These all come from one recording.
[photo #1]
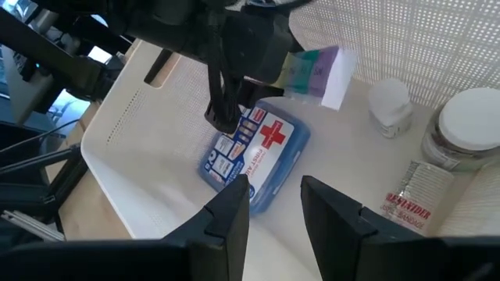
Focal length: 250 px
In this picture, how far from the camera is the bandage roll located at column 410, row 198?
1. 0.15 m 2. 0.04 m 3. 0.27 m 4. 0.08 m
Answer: 3.
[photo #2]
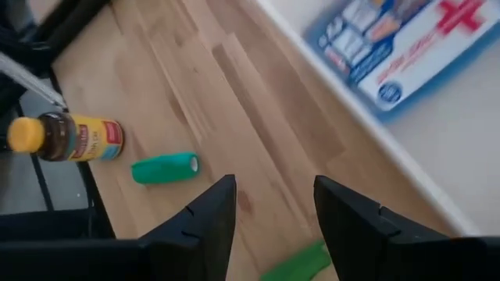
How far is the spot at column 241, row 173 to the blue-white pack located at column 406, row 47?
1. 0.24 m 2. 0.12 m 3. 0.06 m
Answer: 1.
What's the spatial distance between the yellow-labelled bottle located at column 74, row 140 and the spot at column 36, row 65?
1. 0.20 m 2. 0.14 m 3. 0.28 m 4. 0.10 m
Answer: 3.
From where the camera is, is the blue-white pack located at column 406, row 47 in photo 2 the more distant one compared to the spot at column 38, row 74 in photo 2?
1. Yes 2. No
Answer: 2.
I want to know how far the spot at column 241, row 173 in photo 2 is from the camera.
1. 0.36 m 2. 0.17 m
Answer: 1.
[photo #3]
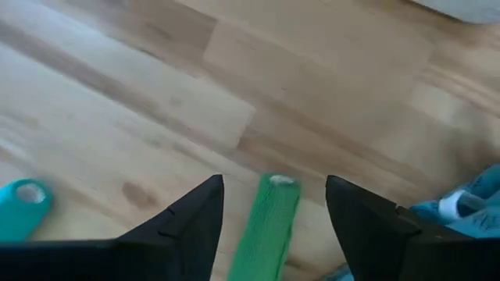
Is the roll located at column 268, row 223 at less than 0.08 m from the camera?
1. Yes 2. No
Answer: 2.
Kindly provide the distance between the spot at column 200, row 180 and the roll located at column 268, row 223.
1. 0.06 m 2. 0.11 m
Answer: 1.
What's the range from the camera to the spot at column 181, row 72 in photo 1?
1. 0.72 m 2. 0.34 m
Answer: 2.
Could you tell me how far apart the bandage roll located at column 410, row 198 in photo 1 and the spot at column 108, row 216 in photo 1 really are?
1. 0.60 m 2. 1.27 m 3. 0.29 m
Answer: 1.
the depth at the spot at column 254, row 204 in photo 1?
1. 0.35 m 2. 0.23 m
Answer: 1.
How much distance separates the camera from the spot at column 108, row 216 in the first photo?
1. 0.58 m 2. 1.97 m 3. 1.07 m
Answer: 1.
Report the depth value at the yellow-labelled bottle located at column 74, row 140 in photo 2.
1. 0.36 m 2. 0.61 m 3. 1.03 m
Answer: 1.
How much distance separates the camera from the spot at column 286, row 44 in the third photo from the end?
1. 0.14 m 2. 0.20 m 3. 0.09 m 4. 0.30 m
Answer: 2.
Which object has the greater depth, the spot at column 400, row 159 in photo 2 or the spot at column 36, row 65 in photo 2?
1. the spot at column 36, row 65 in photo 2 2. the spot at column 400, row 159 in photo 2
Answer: 1.
